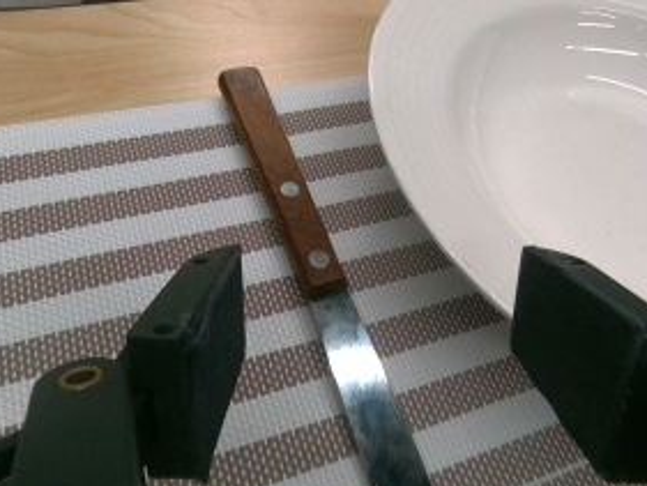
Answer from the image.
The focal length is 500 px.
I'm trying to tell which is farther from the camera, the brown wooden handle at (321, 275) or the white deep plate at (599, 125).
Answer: The white deep plate
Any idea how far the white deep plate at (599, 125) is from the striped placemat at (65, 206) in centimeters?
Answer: 20.1 cm
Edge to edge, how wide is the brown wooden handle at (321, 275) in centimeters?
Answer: 1.4 cm
